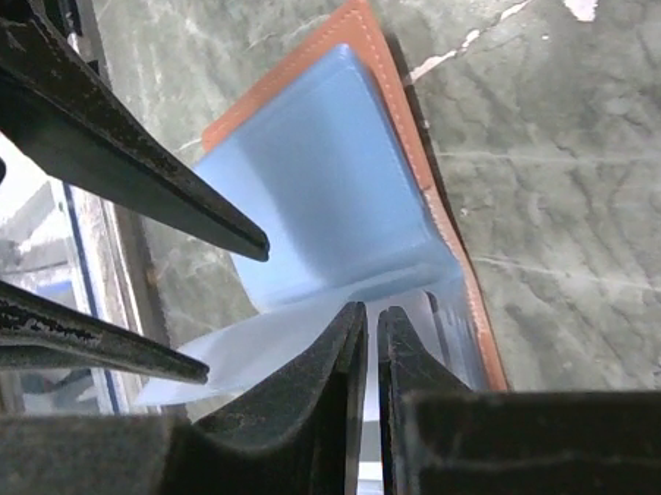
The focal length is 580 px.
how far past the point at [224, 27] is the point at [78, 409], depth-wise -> roughly 20.3 centimeters
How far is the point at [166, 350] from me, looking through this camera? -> roughly 14.9 centimeters
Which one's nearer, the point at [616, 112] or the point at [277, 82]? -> the point at [616, 112]
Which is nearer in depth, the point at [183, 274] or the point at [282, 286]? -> the point at [282, 286]
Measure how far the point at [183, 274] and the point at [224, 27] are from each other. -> roughly 12.0 centimeters
